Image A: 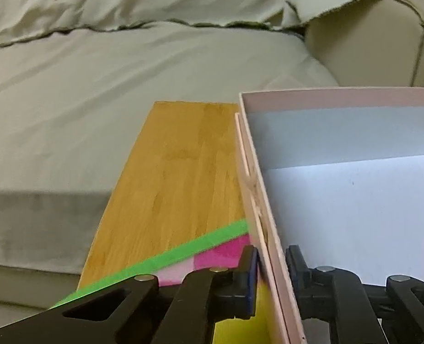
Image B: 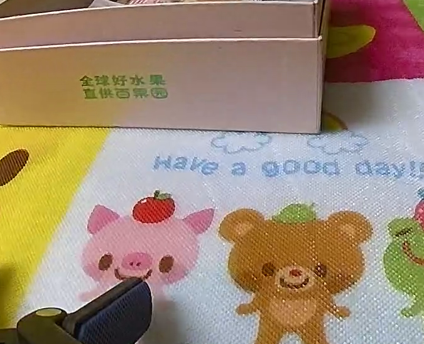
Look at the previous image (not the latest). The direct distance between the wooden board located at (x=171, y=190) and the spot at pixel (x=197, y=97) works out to 275 millimetres.
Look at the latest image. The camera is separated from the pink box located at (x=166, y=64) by 218 millimetres.
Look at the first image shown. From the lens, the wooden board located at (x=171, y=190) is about 257 millimetres away.
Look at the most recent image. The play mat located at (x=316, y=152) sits 213 millimetres from the camera.
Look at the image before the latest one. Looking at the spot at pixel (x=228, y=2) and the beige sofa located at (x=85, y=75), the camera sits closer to the beige sofa located at (x=85, y=75).
